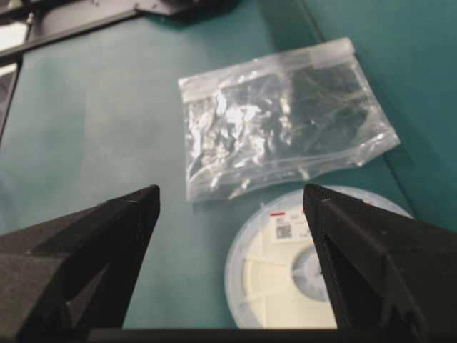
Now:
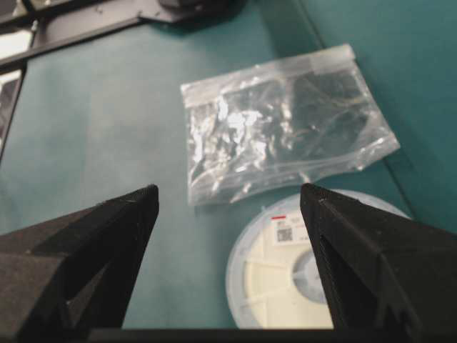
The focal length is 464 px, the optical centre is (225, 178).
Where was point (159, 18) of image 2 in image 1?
[156, 11]
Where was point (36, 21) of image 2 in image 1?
[31, 13]
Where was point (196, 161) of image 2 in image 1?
[194, 157]
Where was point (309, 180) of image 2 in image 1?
[308, 176]
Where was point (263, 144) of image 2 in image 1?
[262, 139]
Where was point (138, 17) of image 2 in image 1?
[135, 9]
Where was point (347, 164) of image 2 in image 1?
[347, 160]
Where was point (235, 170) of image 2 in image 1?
[234, 166]
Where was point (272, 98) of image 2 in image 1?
[271, 93]
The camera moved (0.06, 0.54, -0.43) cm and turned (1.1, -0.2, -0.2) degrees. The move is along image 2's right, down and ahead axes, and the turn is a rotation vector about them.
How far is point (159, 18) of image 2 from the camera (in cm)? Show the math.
Match in image 1: (156, 11)
Lens distortion: small
Corrected for the turn = (156, 11) rotated by (-1.1, 0.2, 0.2) degrees = (159, 21)
Shift in y = 21 - 18 = 3 px, too small to triangulate
Estimated depth ≈ 74.4 cm
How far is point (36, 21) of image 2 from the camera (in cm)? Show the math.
Match in image 1: (31, 13)
Lens distortion: small
Corrected for the turn = (31, 13) rotated by (-1.1, 0.2, 0.2) degrees = (35, 23)
Shift in y = 23 - 21 = 2 px, too small to triangulate
Estimated depth ≈ 89.7 cm
